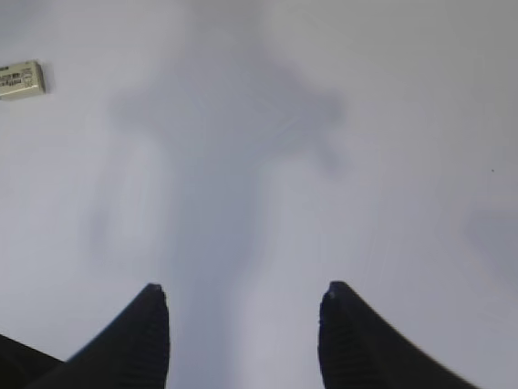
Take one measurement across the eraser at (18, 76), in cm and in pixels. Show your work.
Actual size: about 2.4 cm
Edge pixels: (16, 64), (22, 97)
Size in pixels = sqrt((22 - 16)^2 + (97 - 64)^2) = 34 px
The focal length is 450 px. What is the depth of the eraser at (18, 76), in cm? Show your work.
Depth = focal length * actual size / size in pixels = 450 * 2.4 / 34 = 31.8 cm
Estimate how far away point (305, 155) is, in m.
0.335
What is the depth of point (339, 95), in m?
0.336
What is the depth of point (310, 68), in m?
0.336
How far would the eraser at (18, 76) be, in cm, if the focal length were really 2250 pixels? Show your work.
Depth = focal length * actual size / size in pixels = 2250 * 2.4 / 34 = 158.8 cm
